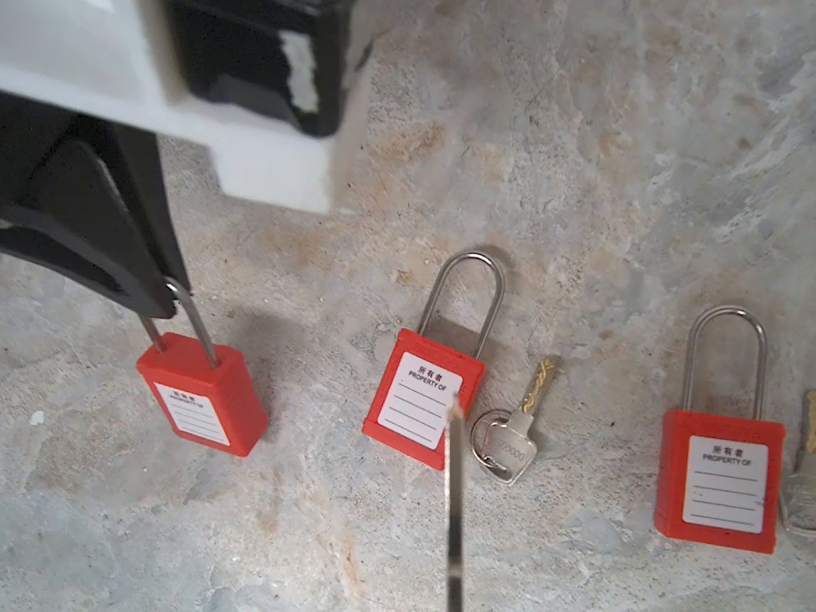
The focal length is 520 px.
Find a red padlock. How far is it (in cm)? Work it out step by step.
Position in the image: (719, 453)
Edges: (713, 544), (737, 306)
Apparent size = sqrt((737 - 713)^2 + (544 - 306)^2) = 239 px
Real size ≈ 9.1 cm
Depth = focal length * real size / apparent size = 520 * 9.1 / 239 = 19.8 cm
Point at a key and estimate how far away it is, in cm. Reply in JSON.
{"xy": [505, 457], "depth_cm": 22.9}
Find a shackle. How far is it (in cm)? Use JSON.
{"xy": [719, 310], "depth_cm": 20.8}
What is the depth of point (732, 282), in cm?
21.9
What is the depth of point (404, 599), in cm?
23.4
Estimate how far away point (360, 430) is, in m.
0.243
